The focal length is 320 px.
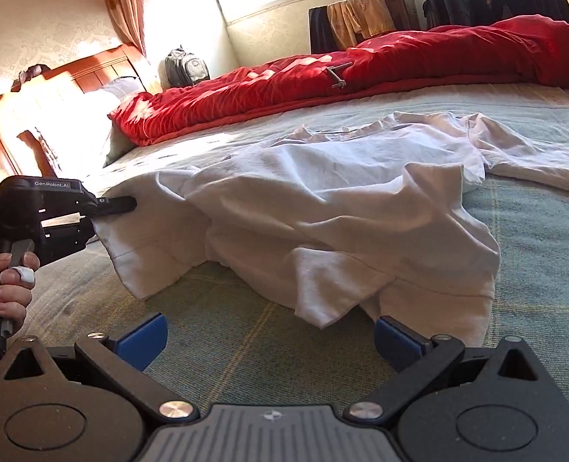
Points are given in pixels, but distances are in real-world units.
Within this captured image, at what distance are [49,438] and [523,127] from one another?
56.5 centimetres

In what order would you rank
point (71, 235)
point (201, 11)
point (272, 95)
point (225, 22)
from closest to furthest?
point (71, 235) < point (272, 95) < point (201, 11) < point (225, 22)

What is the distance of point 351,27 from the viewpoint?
155.5 cm

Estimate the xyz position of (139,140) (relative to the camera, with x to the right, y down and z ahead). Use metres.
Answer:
(-0.628, -0.399, 1.265)

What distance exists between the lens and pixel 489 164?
29.2cm

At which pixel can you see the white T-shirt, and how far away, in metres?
(339,209), 0.195 metres

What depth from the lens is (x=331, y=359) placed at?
0.181 metres

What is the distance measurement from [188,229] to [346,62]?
81.0cm

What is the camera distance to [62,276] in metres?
0.393

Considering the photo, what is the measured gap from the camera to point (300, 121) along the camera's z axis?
2.322 feet

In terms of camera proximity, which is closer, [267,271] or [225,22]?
[267,271]

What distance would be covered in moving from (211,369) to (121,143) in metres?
1.355

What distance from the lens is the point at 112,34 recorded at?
4.613 ft

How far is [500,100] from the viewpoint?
0.499 meters

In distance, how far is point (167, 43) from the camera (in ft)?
5.953

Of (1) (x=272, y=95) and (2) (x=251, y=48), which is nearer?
(1) (x=272, y=95)

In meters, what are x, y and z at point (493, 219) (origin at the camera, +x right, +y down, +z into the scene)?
(0.178, -0.011, 0.233)

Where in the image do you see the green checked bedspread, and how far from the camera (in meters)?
(542, 257), 0.185 meters

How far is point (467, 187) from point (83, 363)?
0.308 meters
